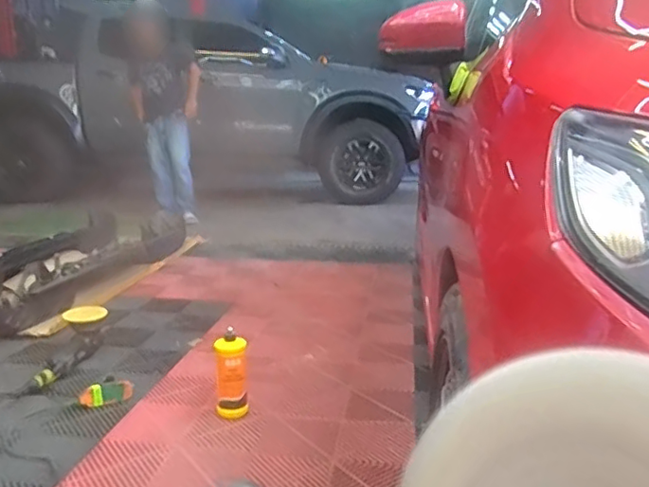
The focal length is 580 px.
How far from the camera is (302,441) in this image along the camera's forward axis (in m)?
1.438

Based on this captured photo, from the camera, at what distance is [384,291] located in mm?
2645

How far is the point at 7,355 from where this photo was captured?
2.038m

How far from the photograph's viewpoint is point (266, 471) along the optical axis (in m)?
1.304

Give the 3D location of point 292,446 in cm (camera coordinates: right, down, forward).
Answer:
(-8.0, 50.2, 142.3)

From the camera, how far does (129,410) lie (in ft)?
5.341

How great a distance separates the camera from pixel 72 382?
6.057ft

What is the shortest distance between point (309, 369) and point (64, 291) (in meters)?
1.215

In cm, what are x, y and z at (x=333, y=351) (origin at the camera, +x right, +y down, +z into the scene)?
(3.0, 37.5, 200.6)

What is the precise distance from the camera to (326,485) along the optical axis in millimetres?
1254

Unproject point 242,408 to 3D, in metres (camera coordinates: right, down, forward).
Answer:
(-0.227, 0.455, 1.583)

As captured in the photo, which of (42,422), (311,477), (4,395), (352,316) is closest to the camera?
(311,477)

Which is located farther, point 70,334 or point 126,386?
point 70,334

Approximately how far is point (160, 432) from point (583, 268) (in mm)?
1306

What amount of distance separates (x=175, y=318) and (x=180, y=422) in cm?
86.3

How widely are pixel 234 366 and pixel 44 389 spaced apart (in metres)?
0.628

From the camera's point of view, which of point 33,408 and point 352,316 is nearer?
point 33,408

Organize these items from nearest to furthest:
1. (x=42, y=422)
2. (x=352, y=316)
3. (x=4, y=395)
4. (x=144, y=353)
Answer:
(x=42, y=422), (x=4, y=395), (x=144, y=353), (x=352, y=316)

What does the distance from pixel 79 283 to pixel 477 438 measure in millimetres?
2524

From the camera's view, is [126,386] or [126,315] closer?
[126,386]

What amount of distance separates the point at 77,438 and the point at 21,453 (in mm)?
129

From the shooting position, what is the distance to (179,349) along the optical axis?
2.085 m

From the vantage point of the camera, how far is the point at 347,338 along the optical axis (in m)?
2.100
